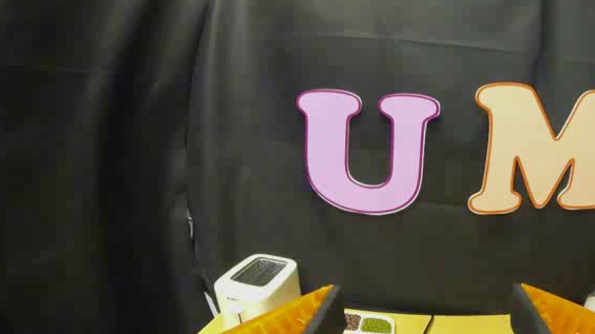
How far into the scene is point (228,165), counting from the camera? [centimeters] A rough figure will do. 90 centimeters
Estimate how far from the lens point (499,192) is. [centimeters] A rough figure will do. 65 centimeters
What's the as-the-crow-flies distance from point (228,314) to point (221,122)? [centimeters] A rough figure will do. 53 centimeters
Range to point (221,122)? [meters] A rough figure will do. 0.90 meters
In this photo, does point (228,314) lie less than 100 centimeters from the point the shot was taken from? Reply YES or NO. YES
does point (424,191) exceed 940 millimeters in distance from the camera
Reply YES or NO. NO
